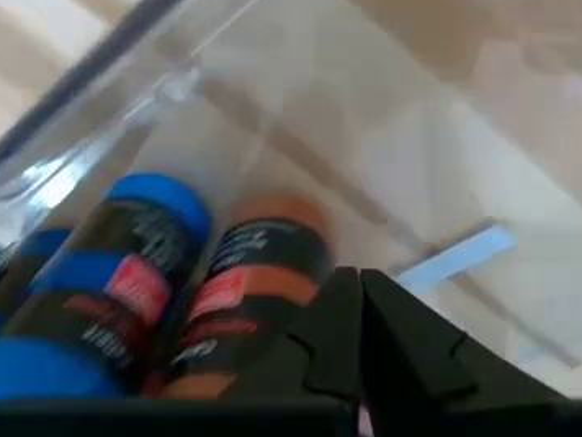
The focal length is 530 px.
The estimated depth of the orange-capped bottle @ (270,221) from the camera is 0.138 m.
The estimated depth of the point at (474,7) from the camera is 0.117 m.
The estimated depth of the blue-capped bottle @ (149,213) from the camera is 0.139 m.
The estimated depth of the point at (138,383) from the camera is 0.113 m.
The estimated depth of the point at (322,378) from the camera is 0.063 m.
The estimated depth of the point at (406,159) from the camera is 0.142 m.
